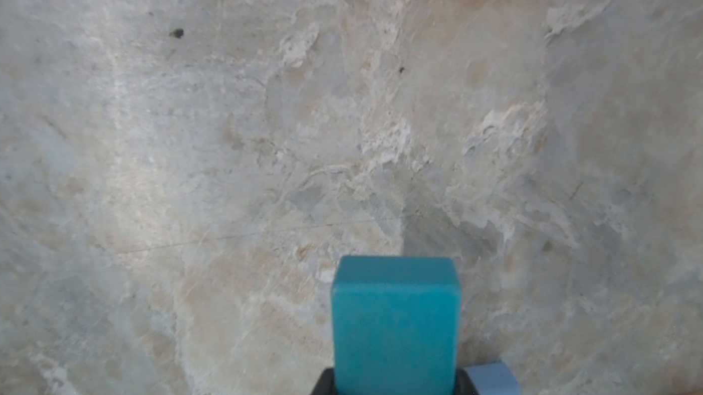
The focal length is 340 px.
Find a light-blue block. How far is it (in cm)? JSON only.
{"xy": [394, 294], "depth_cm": 7.4}
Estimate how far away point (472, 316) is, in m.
0.141
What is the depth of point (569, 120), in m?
0.125
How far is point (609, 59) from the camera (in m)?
0.122
